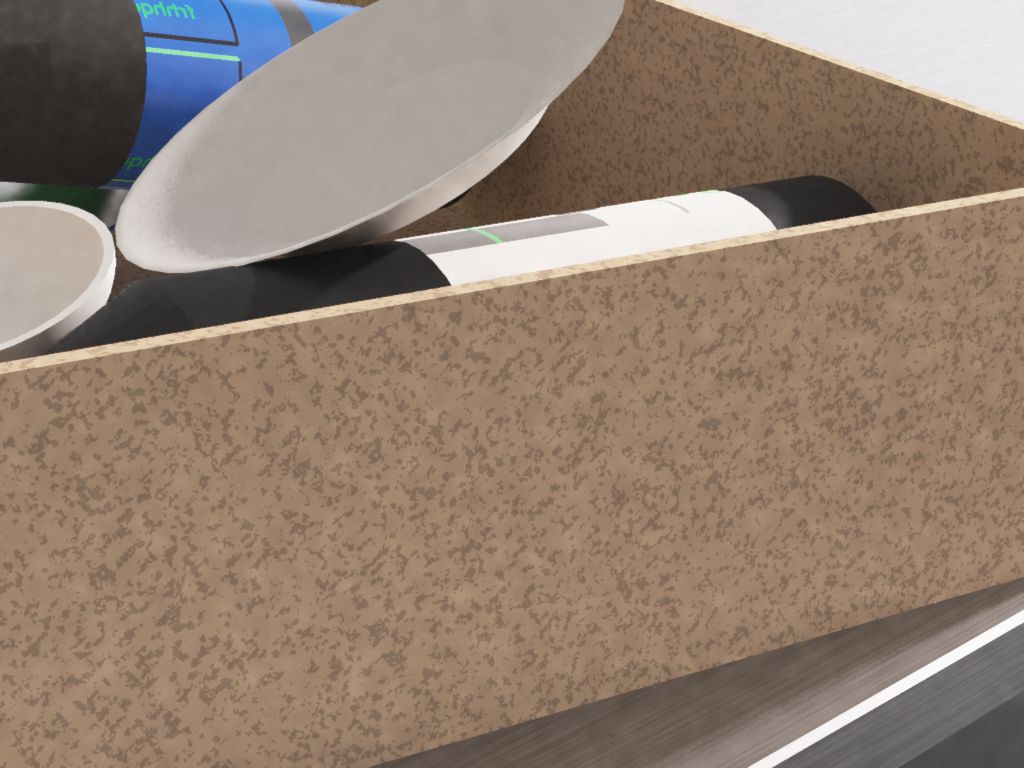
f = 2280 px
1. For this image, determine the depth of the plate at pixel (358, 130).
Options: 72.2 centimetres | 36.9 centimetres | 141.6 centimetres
72.2 centimetres
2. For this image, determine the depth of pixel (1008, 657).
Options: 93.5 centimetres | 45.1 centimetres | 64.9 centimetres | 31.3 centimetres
64.9 centimetres
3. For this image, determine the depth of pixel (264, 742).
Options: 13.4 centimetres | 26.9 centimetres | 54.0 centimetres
54.0 centimetres
